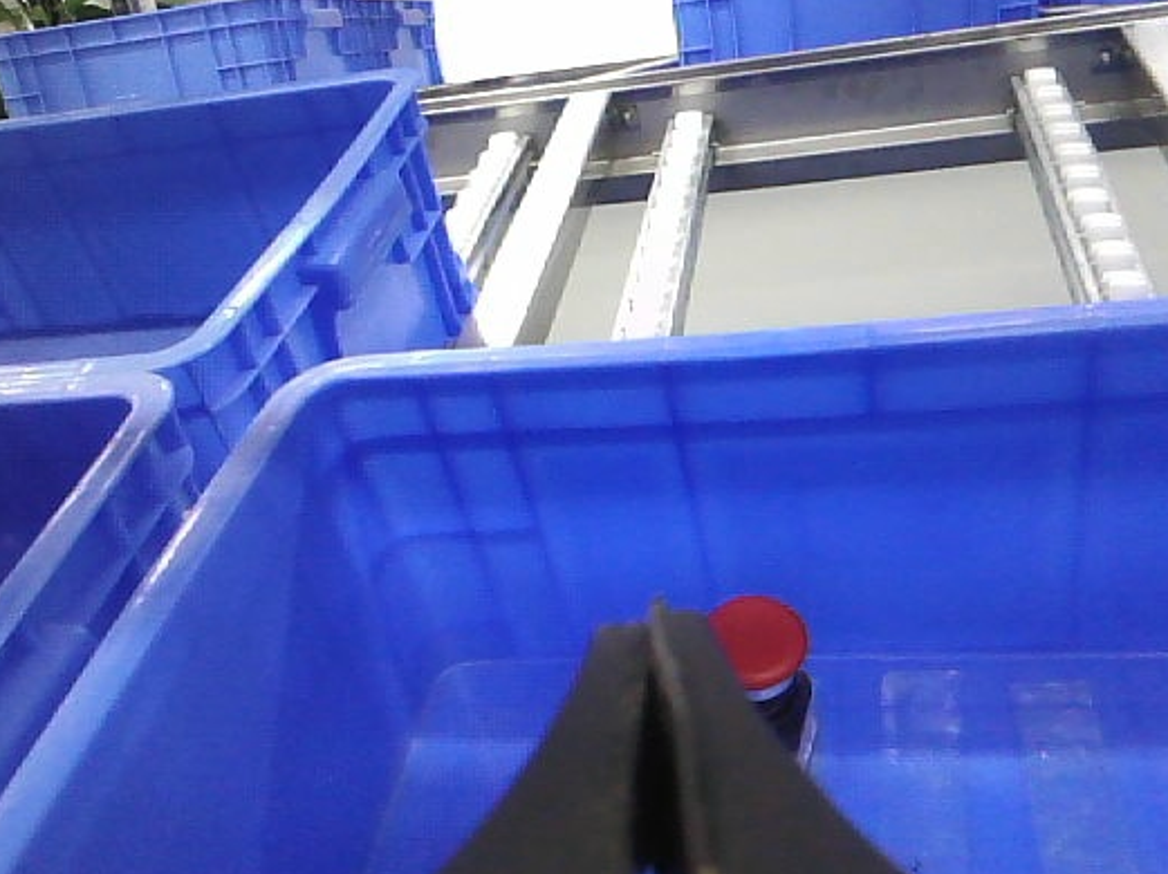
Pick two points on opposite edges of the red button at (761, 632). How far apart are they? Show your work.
Actual size ≈ 3.3 cm
Opposite edges: (742, 597), (787, 677)
Size in pixels = √((787 - 742)² + (677 - 597)²) = 92 px
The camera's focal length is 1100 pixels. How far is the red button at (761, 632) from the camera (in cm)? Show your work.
Depth = focal length · actual size / size in pixels = 1100 · 3.3 / 92 = 39.5 cm
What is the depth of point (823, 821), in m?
0.076
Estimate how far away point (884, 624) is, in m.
0.447
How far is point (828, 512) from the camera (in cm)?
41.3
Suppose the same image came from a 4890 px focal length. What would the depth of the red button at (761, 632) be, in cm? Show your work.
Depth = focal length · actual size / size in pixels = 4890 · 3.3 / 92 = 175.4 cm
